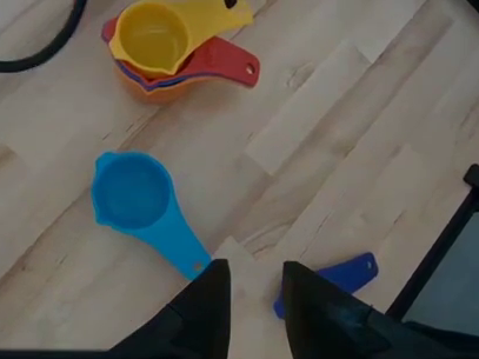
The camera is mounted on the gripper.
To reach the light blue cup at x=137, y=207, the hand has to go left.
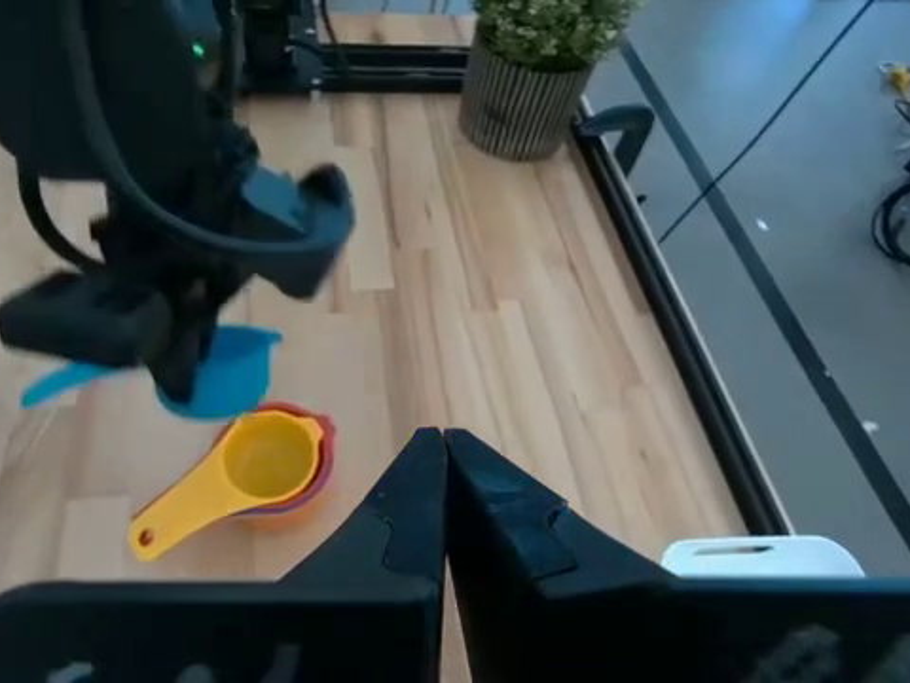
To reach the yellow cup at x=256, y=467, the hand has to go left.
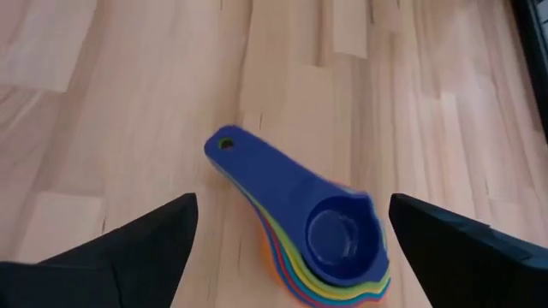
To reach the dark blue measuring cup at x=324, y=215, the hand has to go right.
